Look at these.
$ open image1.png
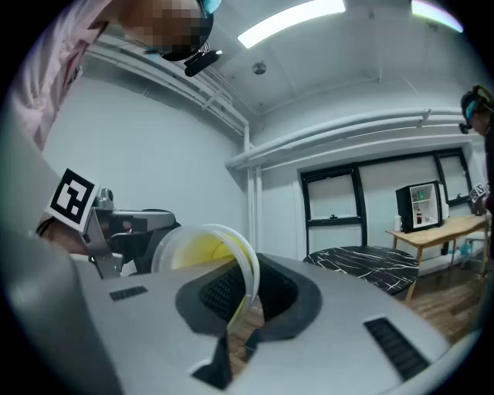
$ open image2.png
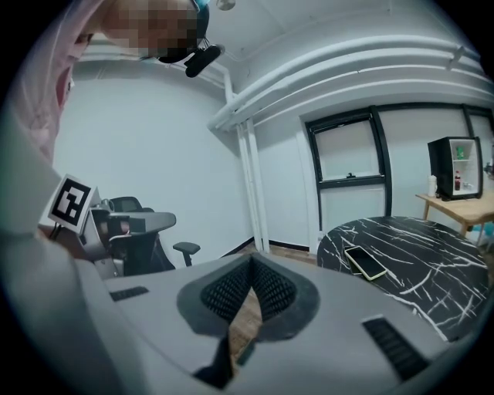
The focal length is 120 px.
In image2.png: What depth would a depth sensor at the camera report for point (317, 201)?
The distance from the camera to point (317, 201) comes out to 139 centimetres.
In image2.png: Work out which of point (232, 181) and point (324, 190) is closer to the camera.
Point (232, 181) and point (324, 190) differ in depth, and the closer of them is point (324, 190).
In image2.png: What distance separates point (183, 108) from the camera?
From the lens, point (183, 108) is about 122 centimetres away.
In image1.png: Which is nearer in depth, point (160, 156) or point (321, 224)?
Comparing point (160, 156) and point (321, 224), the smaller distance from the camera belongs to point (160, 156).
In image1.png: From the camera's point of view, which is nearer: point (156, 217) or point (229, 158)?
Of point (156, 217) and point (229, 158), the one in front from the camera's view is point (156, 217).
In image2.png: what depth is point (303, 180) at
Point (303, 180) appears at a camera distance of 134 centimetres.
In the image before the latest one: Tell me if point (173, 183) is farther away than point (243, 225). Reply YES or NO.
NO
